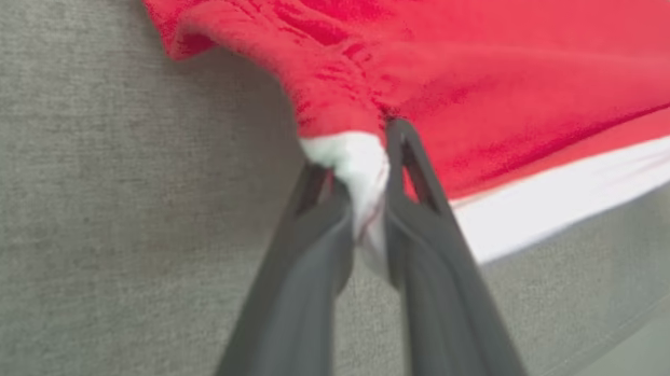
depth of the surface at (583, 1):
0.262 m
camera range to the surface at (25, 197):
0.141 m
the surface at (147, 208) z distance from camera:
0.156 m
